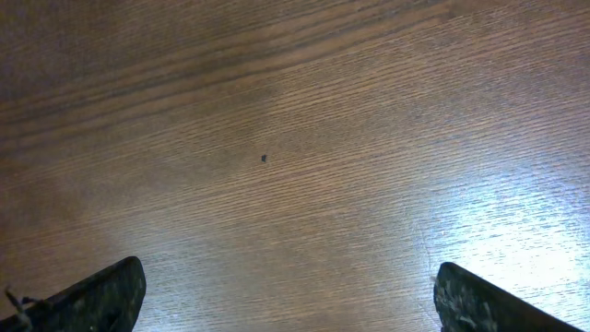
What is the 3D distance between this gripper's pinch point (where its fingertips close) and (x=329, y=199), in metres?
0.118

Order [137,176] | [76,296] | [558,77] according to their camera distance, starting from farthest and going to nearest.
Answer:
[137,176]
[558,77]
[76,296]

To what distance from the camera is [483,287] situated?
7.4cm

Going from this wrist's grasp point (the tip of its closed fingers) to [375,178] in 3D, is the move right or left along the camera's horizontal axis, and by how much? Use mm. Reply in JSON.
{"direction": "right", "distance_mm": 57}

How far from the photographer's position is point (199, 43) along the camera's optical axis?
7.98 inches

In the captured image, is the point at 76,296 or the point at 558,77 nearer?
the point at 76,296

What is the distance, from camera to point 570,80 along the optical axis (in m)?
0.180

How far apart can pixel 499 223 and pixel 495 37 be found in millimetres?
120

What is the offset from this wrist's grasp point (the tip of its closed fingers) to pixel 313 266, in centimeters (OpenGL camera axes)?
(1.6, -4.0, -12.5)

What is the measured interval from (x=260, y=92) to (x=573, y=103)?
7.72 inches

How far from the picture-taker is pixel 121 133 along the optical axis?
22.0 cm

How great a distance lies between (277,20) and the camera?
19.4cm

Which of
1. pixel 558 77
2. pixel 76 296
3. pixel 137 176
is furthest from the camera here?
pixel 137 176

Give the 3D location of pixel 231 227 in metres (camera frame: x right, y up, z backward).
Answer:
(-0.045, -0.046, -0.222)

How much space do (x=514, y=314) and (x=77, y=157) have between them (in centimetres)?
27.1

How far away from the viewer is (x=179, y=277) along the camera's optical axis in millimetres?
234

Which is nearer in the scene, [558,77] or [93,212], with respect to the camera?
[558,77]

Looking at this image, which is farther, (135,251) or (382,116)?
(135,251)

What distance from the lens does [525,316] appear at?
0.062 metres

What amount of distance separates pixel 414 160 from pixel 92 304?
7.29 inches

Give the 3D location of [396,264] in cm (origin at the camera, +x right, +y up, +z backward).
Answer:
(7.4, -7.0, -21.2)

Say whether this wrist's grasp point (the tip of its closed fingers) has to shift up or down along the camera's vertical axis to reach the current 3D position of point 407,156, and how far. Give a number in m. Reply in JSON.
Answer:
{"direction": "up", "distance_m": 0.041}

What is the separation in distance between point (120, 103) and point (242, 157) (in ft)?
0.323

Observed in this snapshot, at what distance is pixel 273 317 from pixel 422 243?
125 millimetres

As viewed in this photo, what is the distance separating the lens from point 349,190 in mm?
207

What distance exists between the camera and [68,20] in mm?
211

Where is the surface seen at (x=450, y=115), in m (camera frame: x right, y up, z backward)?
(0.102, 0.032, -0.192)
